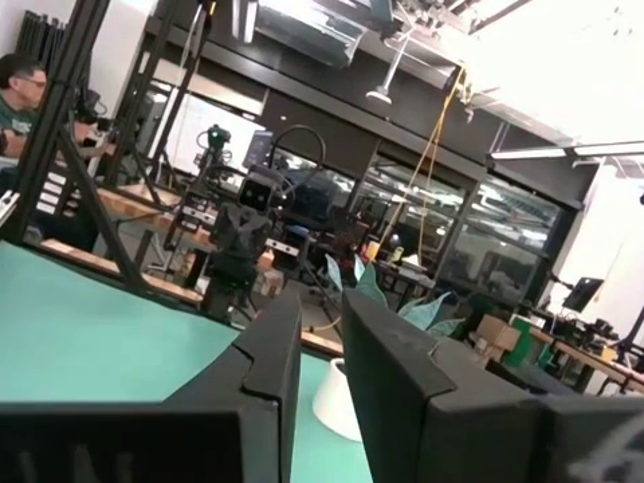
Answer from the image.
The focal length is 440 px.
### Find the depth of pixel column 403, row 184.
Approx. 4.51 m

### depth of pixel column 459, row 163
Approx. 4.63 m

### Say the depth of pixel column 612, row 301.
Approx. 3.69 m

### What's the z-distance of pixel column 616, row 39 from the camera?
Approx. 3.10 m

### Does pixel column 124, row 277 or pixel column 128, row 27 sit farther from the camera?
Pixel column 128, row 27

### Looking at this photo, what's the depth of pixel column 372, row 63?
Approx. 4.18 m

### dist pixel column 403, row 184 to pixel column 459, row 163?
Approx. 0.66 m

